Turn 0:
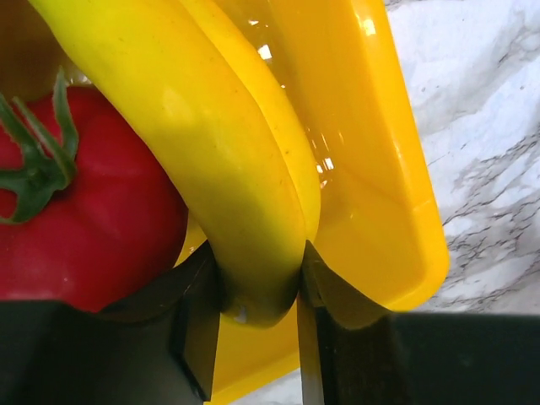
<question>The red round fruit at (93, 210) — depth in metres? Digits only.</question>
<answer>0.093</answer>
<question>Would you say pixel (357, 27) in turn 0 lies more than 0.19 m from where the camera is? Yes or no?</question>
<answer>No.</answer>
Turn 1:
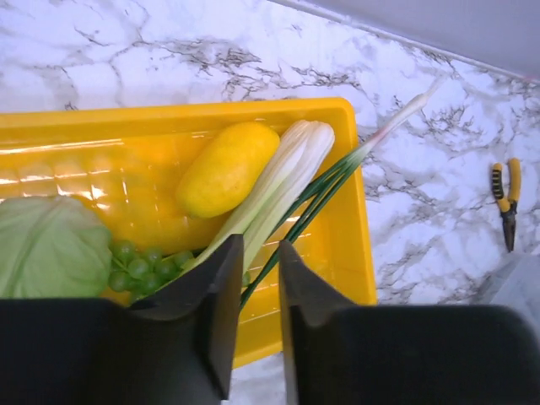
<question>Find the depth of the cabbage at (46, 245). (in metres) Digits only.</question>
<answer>0.225</answer>
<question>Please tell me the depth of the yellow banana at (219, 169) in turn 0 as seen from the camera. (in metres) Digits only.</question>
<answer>0.088</answer>
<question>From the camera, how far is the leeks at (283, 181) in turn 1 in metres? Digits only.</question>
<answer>0.334</answer>
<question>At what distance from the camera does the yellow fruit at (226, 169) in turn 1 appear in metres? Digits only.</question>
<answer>0.309</answer>
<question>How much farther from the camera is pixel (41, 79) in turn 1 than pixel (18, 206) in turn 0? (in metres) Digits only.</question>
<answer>0.206</answer>
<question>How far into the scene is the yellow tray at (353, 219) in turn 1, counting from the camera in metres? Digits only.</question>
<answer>0.374</answer>
